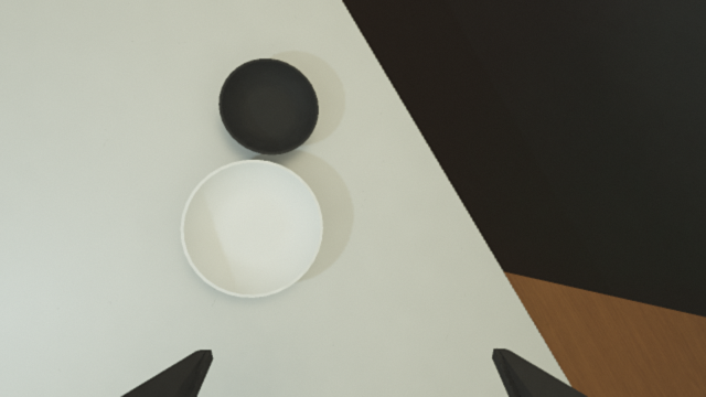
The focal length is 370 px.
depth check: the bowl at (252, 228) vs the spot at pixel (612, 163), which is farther The spot at pixel (612, 163)
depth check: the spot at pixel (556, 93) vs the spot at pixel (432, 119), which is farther The spot at pixel (432, 119)
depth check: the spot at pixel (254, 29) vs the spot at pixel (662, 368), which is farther The spot at pixel (662, 368)
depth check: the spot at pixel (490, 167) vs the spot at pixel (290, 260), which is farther The spot at pixel (490, 167)
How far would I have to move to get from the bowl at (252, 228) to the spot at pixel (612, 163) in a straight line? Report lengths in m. Roughly 0.559 m
